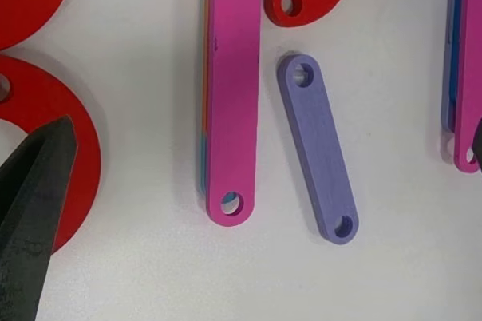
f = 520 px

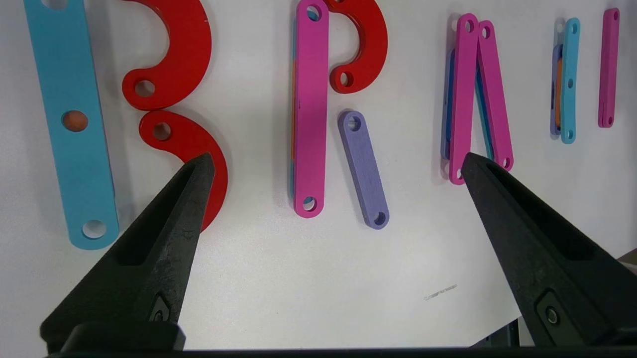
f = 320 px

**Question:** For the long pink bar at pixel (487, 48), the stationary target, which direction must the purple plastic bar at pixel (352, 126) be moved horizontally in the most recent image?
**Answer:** Right.

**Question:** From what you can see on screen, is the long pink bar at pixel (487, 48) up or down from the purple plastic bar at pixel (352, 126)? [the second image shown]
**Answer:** Up.

